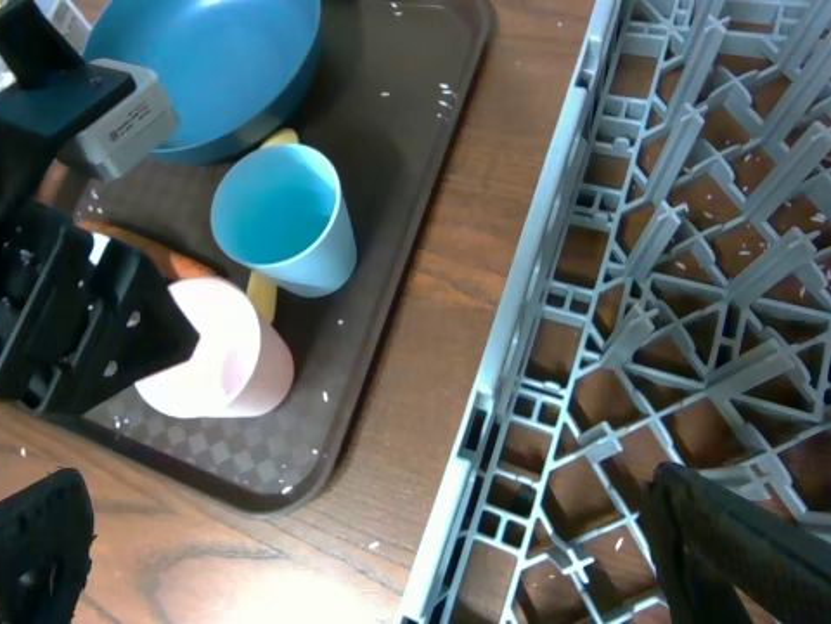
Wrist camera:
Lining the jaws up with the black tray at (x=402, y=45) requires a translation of 3.2 cm to the right and 7.6 cm up.
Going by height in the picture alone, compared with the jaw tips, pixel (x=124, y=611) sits lower.
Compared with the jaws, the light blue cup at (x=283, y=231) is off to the left.
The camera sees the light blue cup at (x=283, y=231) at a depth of 36.1 cm.
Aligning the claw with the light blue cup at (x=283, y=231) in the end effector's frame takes 4.9 cm to the left and 3.3 cm down.
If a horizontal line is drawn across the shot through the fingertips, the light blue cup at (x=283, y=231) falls above it.
